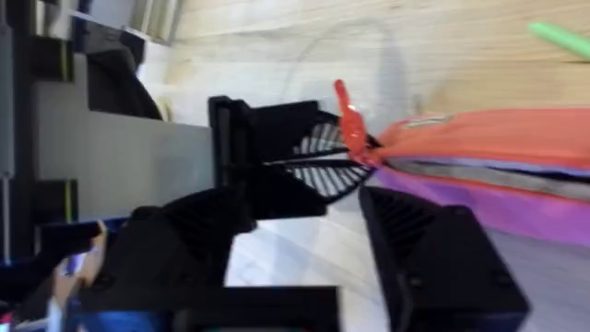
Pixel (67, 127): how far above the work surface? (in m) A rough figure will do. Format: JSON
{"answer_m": 0.28}
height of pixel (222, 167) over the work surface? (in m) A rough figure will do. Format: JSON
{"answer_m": 0.18}
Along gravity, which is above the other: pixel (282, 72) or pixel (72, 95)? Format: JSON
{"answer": "pixel (72, 95)"}
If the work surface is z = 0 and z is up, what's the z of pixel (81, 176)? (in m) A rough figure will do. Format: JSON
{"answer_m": 0.27}
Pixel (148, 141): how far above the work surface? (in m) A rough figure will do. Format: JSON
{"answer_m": 0.23}
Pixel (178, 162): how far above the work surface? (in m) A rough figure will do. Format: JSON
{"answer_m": 0.21}
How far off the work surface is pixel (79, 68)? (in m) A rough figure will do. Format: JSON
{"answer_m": 0.27}
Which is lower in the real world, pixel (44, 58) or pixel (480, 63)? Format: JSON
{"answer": "pixel (480, 63)"}
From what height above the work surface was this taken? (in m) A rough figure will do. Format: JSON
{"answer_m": 0.31}
